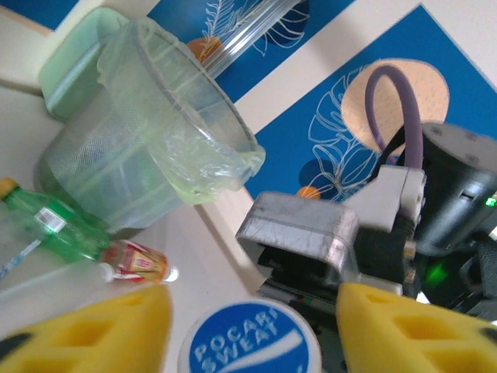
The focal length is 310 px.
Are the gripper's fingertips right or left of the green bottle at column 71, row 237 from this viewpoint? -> Right.
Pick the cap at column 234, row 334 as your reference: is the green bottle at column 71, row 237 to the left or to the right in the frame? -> Left.
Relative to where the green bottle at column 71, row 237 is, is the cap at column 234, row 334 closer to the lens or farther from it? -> Closer.
